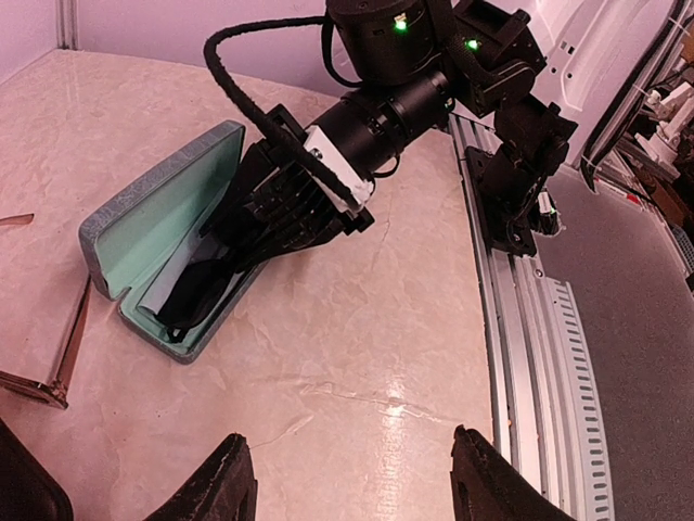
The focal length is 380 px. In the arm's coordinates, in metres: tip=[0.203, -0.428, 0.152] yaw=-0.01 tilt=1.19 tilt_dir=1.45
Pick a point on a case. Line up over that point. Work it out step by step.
Case: at (133, 233)
Where the gripper would land: (291, 500)
Offset right in the picture ≈ -0.122 m
Offset up in the picture ≈ 0.138 m
Picture right, in the arm's axes = (cos(yaw), sin(yaw)) = (cos(-0.01), sin(-0.01)) = (1.000, -0.010)
Picture up, in the arm's axes = (-sin(yaw), cos(yaw)) = (0.010, 1.000)
Move = offset right * picture right + offset up * picture up = -0.122 * (1.000, -0.010) + 0.138 * (0.010, 1.000) = (-0.121, 0.139) m
Goal = tip + move = (0.203, -0.428) + (-0.121, 0.139) = (0.082, -0.289) m
Distance to move = sqrt((-0.121)^2 + 0.139^2) = 0.184 m
Lined up to begin with (within 0.02 m)? 0.184 >= 0.02, so no
